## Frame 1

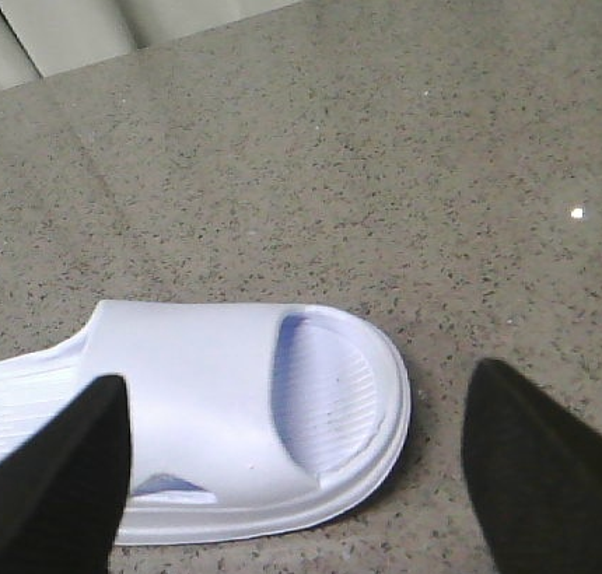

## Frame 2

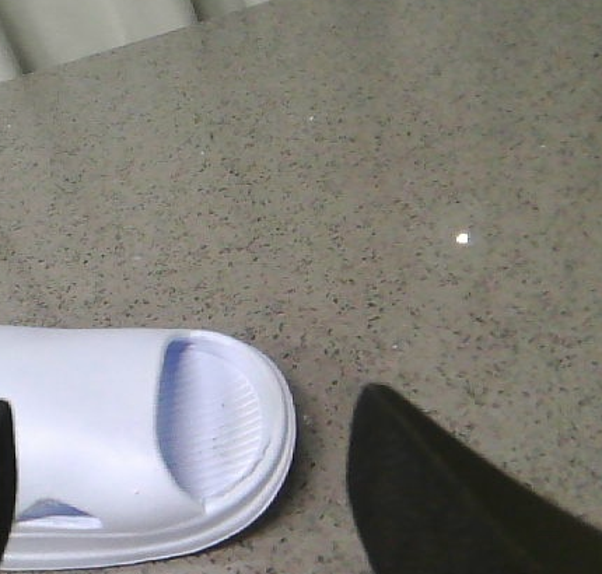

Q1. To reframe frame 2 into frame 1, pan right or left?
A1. Left.

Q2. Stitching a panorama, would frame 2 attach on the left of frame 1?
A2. No.

